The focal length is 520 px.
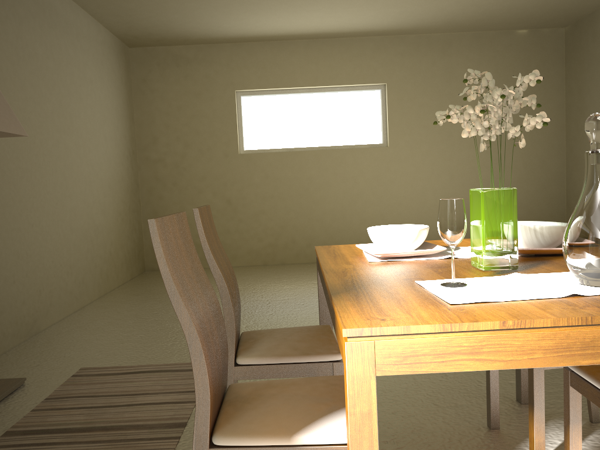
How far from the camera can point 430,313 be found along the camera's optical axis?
112 cm

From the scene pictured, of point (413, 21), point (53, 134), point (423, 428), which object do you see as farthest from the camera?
point (413, 21)

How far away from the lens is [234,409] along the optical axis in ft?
4.66

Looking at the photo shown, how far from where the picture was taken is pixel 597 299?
117 centimetres

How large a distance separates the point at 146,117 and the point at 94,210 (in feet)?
6.62

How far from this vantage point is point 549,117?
701 cm

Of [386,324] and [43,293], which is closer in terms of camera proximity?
[386,324]

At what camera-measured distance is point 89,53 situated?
18.0ft

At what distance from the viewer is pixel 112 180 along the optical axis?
598cm

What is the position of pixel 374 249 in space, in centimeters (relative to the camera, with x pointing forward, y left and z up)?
(207, -30, -10)

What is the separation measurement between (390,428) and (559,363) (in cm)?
137

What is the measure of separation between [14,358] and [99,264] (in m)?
2.02

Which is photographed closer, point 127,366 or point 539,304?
point 539,304

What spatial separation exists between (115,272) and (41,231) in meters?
1.73

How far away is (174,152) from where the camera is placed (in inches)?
275

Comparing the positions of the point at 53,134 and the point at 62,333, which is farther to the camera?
the point at 53,134

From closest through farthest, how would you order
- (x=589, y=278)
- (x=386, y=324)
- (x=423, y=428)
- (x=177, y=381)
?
(x=386, y=324) < (x=589, y=278) < (x=423, y=428) < (x=177, y=381)

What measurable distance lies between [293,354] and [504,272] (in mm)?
782

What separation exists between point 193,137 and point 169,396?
15.7 ft

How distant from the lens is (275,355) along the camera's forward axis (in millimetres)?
1877

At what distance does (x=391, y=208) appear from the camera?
23.2 ft

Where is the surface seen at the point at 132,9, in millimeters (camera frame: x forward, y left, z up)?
(5451, 1755, 2259)

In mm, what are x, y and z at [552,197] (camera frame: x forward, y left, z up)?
(7094, -3452, 372)
